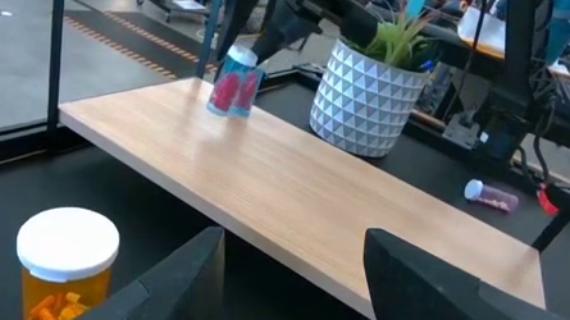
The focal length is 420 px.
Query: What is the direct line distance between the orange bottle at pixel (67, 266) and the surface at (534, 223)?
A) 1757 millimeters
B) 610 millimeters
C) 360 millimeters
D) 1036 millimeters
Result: B) 610 millimeters
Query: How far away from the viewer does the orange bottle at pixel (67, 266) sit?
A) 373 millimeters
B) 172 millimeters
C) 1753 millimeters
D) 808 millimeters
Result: B) 172 millimeters
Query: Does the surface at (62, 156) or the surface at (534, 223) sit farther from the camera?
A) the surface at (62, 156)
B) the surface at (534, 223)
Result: B) the surface at (534, 223)
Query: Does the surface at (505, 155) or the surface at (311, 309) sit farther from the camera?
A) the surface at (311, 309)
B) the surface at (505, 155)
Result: B) the surface at (505, 155)
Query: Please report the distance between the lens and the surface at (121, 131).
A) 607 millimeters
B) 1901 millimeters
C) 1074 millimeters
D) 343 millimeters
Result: D) 343 millimeters
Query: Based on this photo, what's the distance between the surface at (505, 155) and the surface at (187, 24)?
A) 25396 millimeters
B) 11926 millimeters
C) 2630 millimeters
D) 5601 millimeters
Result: C) 2630 millimeters
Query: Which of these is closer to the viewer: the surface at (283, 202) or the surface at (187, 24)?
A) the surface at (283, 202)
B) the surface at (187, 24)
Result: A) the surface at (283, 202)
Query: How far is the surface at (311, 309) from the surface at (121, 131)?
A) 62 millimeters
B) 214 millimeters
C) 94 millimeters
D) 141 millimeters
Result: B) 214 millimeters
